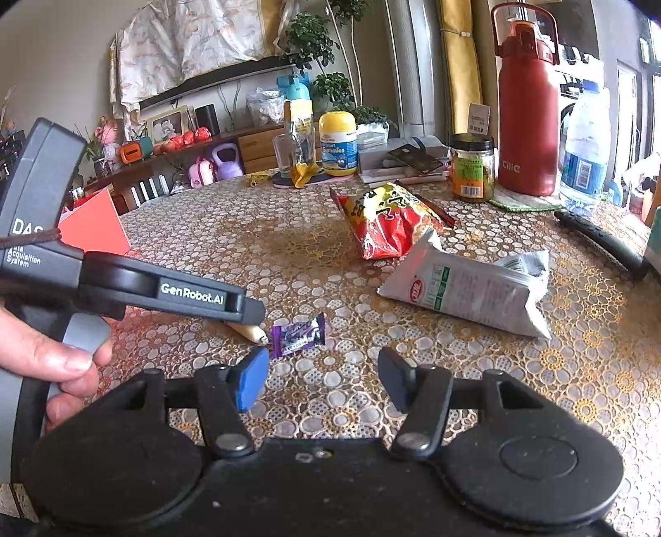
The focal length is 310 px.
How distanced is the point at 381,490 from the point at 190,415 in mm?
162

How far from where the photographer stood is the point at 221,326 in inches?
9.17

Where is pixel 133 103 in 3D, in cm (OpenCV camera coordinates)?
(-116.6, -108.3, 137.0)

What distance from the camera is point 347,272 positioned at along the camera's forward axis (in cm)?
26.7

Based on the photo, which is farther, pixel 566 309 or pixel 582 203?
pixel 582 203

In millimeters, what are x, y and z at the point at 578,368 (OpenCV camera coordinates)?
(164, 56, 143)

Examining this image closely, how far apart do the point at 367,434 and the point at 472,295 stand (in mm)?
112

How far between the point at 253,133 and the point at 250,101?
0.203 metres

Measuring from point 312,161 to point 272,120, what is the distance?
117.2 cm

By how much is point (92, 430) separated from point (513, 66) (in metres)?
0.498

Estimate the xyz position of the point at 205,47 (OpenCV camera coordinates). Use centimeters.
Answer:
(-65.9, -129.0, 124.0)

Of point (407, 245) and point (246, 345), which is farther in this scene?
point (407, 245)

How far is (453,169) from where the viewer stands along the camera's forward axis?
352 millimetres

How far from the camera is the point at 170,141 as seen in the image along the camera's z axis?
1.473 metres

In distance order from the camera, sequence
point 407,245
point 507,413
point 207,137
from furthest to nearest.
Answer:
point 207,137 > point 407,245 > point 507,413

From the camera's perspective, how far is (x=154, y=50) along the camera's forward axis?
1242 mm

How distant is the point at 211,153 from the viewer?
152.7cm

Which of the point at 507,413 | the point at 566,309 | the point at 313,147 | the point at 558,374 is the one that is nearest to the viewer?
the point at 507,413

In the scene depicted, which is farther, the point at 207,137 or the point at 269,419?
the point at 207,137

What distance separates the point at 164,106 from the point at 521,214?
6.711 feet

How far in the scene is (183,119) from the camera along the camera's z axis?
158.5 centimetres

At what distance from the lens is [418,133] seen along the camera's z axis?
1.409 m

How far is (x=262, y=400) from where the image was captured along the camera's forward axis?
173 millimetres
